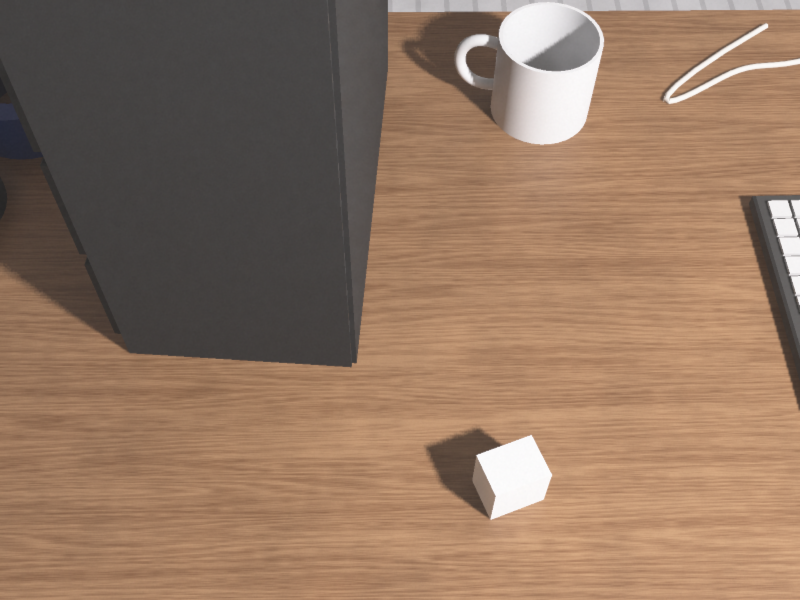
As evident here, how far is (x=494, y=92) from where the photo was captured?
2.840 ft

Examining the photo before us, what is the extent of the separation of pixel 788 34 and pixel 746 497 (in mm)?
491

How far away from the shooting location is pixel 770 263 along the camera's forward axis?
78.7cm

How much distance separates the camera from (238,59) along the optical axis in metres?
0.490

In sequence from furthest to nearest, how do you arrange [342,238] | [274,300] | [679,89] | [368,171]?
[679,89]
[368,171]
[274,300]
[342,238]

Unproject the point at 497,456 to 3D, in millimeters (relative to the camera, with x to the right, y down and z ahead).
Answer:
(65, 104, 657)

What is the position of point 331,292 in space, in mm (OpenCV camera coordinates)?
(-46, -5, 659)

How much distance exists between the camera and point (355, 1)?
56.0cm

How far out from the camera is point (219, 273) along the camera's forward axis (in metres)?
0.650

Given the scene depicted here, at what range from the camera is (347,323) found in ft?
2.266

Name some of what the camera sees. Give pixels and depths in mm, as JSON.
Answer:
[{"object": "block", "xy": [511, 477], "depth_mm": 649}]

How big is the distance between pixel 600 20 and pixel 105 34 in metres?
0.601

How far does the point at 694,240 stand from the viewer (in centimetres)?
81.1

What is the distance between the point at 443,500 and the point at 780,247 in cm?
34.6

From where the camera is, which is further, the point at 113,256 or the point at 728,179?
the point at 728,179

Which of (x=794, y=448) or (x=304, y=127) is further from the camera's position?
(x=794, y=448)

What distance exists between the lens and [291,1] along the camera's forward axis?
45.8 centimetres

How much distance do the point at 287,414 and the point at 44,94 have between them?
29.7 cm
